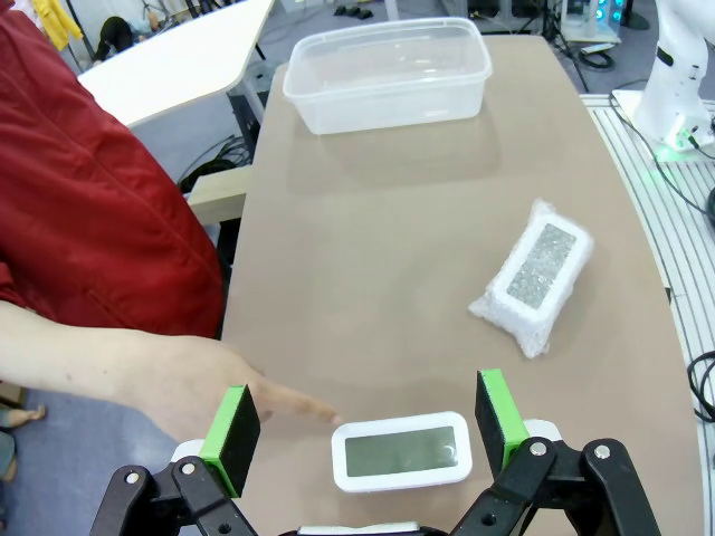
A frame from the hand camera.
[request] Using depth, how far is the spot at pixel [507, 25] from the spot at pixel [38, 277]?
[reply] 245.5 cm
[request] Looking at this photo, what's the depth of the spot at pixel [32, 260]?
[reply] 39.7 cm
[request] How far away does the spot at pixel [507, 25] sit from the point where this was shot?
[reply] 193.3 cm
